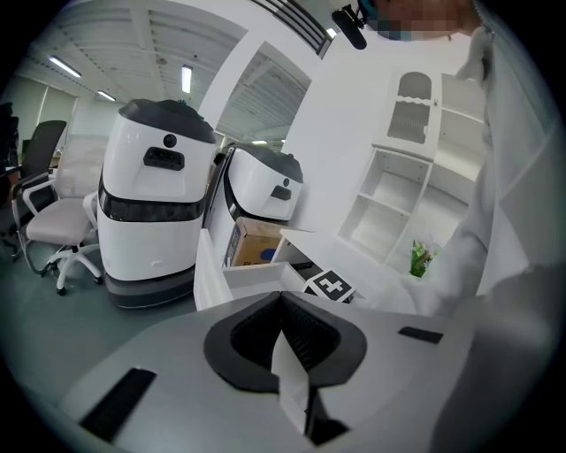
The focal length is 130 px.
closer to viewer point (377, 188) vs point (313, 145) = point (377, 188)
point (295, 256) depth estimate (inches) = 21
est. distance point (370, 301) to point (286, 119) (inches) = 158
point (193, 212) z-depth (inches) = 24
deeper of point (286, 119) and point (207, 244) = point (286, 119)
